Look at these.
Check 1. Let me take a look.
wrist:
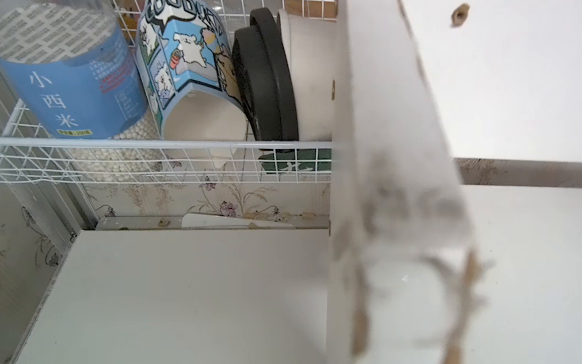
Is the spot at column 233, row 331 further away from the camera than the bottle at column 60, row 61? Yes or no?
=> yes
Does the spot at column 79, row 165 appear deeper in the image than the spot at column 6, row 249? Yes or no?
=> no
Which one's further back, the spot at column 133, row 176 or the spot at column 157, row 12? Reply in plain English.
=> Given the spot at column 133, row 176 and the spot at column 157, row 12, the farther one from the lens is the spot at column 133, row 176.
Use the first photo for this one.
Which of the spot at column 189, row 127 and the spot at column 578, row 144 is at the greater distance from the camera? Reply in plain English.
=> Of the spot at column 189, row 127 and the spot at column 578, row 144, the one sitting further away is the spot at column 189, row 127.
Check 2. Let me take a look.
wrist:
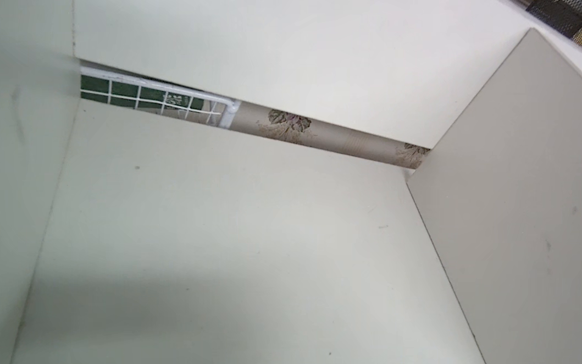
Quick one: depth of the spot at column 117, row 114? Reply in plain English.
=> Relative to the camera, the spot at column 117, row 114 sits at a depth of 18.6 centimetres.
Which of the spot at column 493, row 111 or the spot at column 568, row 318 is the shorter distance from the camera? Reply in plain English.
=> Of the two, the spot at column 493, row 111 and the spot at column 568, row 318, the one nearest the camera is the spot at column 568, row 318.
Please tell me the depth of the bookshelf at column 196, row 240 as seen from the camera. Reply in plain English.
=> In this image, the depth of the bookshelf at column 196, row 240 is roughly 15.8 centimetres.
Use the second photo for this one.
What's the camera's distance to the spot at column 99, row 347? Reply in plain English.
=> The camera is separated from the spot at column 99, row 347 by 12.3 centimetres.
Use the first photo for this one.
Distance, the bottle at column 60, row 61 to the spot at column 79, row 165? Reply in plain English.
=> Going straight from the bottle at column 60, row 61 to the spot at column 79, row 165 covers 7.6 centimetres.
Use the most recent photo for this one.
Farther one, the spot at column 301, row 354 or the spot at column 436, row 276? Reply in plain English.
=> As for the spot at column 301, row 354 and the spot at column 436, row 276, the farther away is the spot at column 436, row 276.
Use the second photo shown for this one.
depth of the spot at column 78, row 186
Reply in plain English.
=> The estimated depth of the spot at column 78, row 186 from the camera is 15.6 centimetres.
